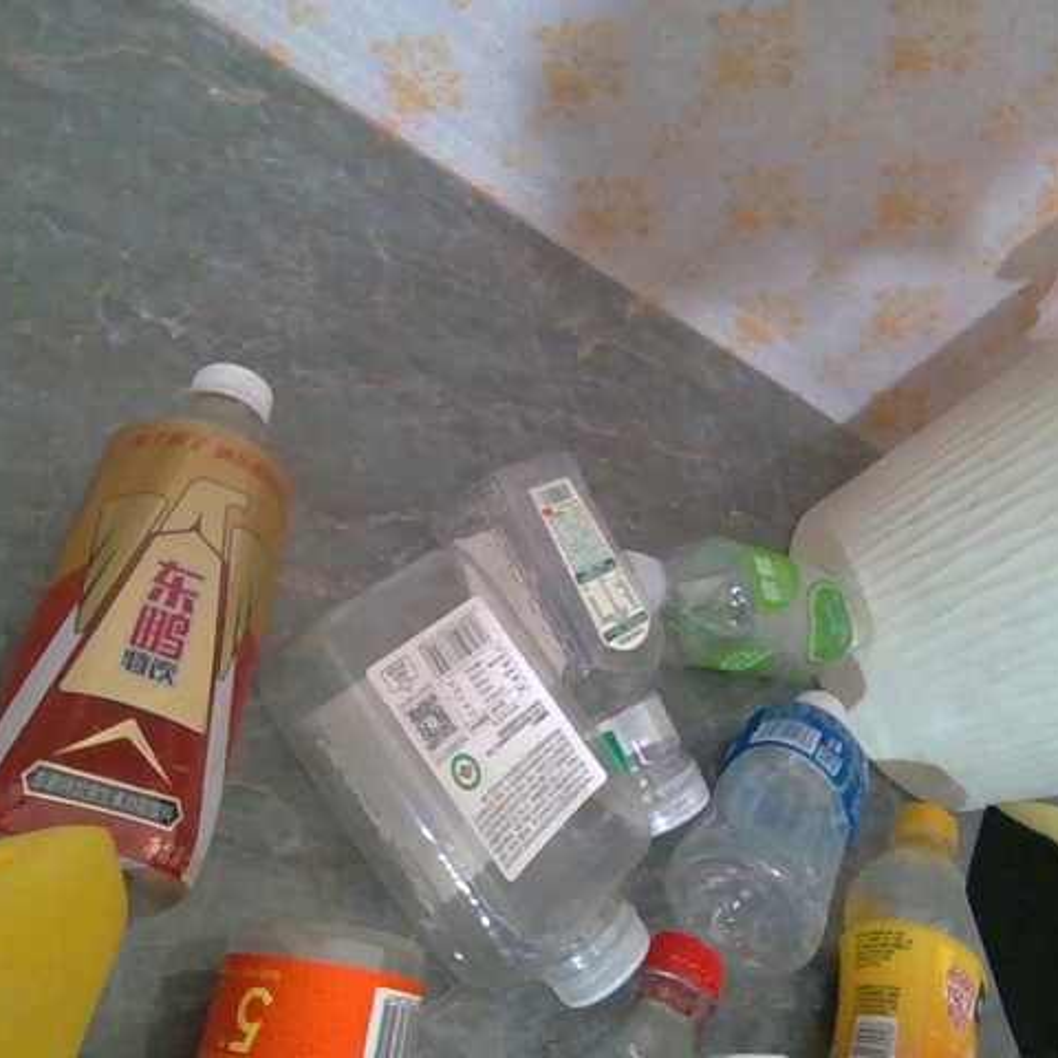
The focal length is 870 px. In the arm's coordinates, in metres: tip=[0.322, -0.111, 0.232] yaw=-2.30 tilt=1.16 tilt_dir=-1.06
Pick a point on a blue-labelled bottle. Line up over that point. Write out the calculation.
Blue-labelled bottle: pixel (774, 827)
Spot straight below the gripper: (80, 1015)
Offset right in the image ≈ 0.228 m
Offset up in the image ≈ 0.075 m
Image right, in the arm's axes = (cos(yaw), sin(yaw)) = (cos(-2.30), sin(-2.30)) = (-0.666, -0.746)
Image up, in the arm's axes = (-sin(yaw), cos(yaw)) = (0.746, -0.666)
Move = offset right × image right + offset up × image up = 0.228 × (-0.666, -0.746) + 0.075 × (0.746, -0.666) = (-0.096, -0.220) m
New position = tip + move = (0.322, -0.111) + (-0.096, -0.220) = (0.226, -0.331) m
Distance to move = √((-0.096)² + (-0.220)²) = 0.240 m
Already lined up (within 0.02 m)? 0.240 ≥ 0.02, so no
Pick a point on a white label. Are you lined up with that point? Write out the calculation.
White label: pixel (477, 761)
Spot straight below the gripper: (80, 1015)
Offset right in the image ≈ 0.095 m
Offset up in the image ≈ 0.078 m
Image right, in the arm's axes = (cos(yaw), sin(yaw)) = (cos(-2.30), sin(-2.30)) = (-0.666, -0.746)
Image up, in the arm's axes = (-sin(yaw), cos(yaw)) = (0.746, -0.666)
Move = offset right × image right + offset up × image up = 0.095 × (-0.666, -0.746) + 0.078 × (0.746, -0.666) = (-0.005, -0.123) m
New position = tip + move = (0.322, -0.111) + (-0.005, -0.123) = (0.317, -0.234) m
Distance to move = √((-0.005)² + (-0.123)²) = 0.123 m
Lined up (within 0.02 m)? 0.123 ≥ 0.02, so no
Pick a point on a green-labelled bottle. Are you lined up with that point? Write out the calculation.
Green-labelled bottle: pixel (763, 613)
Spot straight below the gripper: (80, 1015)
Offset right in the image ≈ 0.249 m
Offset up in the image ≈ 0.182 m
Image right, in the arm's axes = (cos(yaw), sin(yaw)) = (cos(-2.30), sin(-2.30)) = (-0.666, -0.746)
Image up, in the arm's axes = (-sin(yaw), cos(yaw)) = (0.746, -0.666)
Move = offset right × image right + offset up × image up = 0.249 × (-0.666, -0.746) + 0.182 × (0.746, -0.666) = (-0.030, -0.307) m
New position = tip + move = (0.322, -0.111) + (-0.030, -0.307) = (0.292, -0.418) m
Distance to move = √((-0.030)² + (-0.307)²) = 0.308 m
Lined up (within 0.02 m)? 0.308 ≥ 0.02, so no
